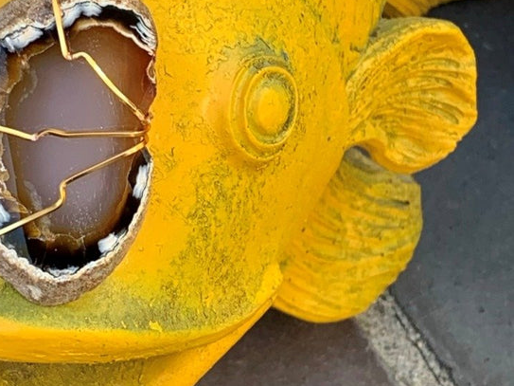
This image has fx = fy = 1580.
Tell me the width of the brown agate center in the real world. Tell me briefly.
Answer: 25 mm
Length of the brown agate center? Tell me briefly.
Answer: About 44 mm.
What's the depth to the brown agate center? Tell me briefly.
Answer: 292 mm.
